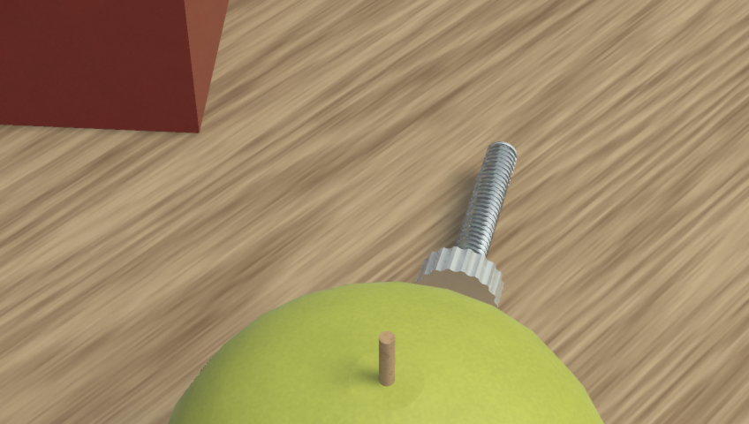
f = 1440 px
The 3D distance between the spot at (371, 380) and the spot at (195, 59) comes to 0.161 metres.
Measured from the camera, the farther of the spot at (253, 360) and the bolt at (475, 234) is the bolt at (475, 234).
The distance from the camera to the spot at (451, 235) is 0.351 metres.
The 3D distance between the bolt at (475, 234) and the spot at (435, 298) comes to 0.091 metres.
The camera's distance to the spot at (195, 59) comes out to 0.365 metres.
